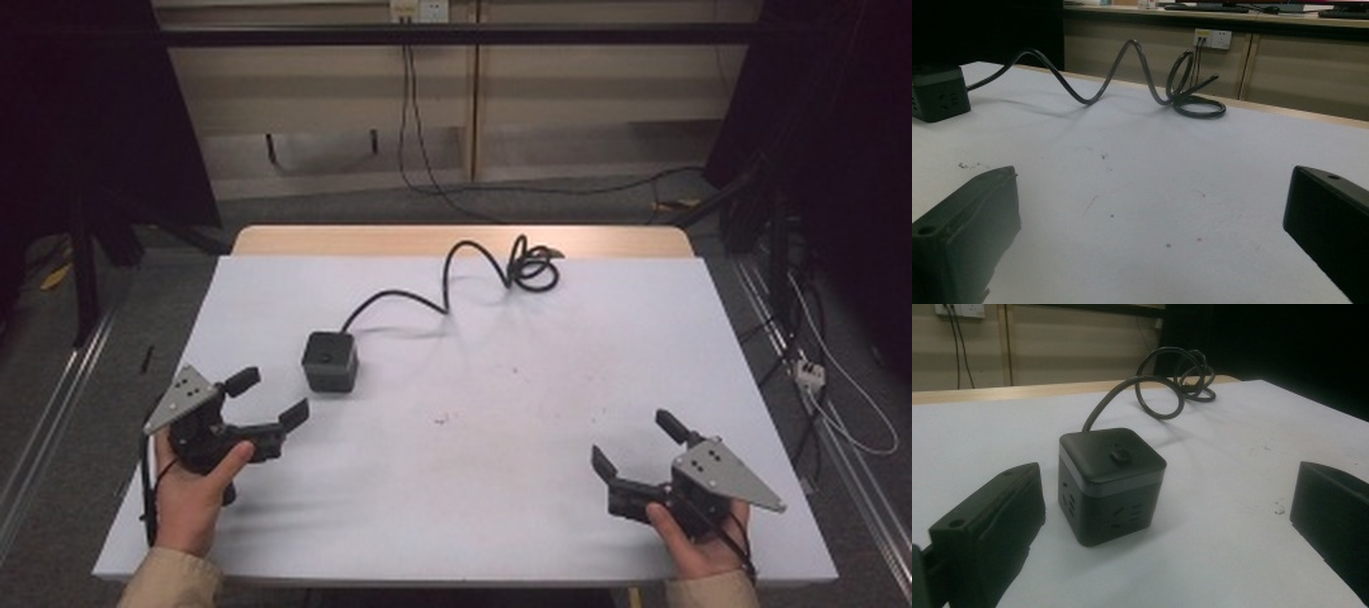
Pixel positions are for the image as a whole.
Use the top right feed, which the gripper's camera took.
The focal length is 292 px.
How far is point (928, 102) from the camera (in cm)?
33.6
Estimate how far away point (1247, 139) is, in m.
0.324
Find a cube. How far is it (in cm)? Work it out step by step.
Position in the image: (932, 93)
Edge pixels: (925, 65), (943, 120)
Span in pixels = sqrt((943 - 925)^2 + (120 - 65)^2) = 58 px
Real span: about 6.5 cm
Depth = focal length * real span / span in pixels = 292 * 6.5 / 58 = 32.7 cm
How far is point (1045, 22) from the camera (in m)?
1.396
